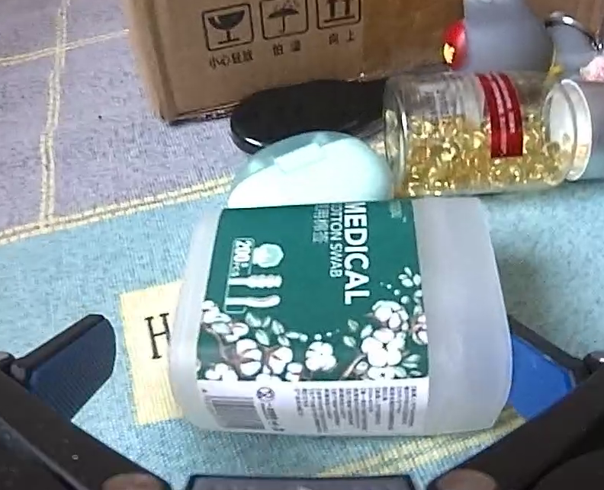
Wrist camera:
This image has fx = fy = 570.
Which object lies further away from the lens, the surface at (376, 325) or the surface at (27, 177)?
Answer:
The surface at (27, 177)
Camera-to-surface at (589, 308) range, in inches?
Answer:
7.1 in
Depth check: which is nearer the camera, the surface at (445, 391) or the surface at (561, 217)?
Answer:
The surface at (445, 391)
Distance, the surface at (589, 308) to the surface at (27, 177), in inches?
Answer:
9.3 in
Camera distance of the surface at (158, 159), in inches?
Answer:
9.5 in
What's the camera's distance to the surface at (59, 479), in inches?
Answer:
2.6 in
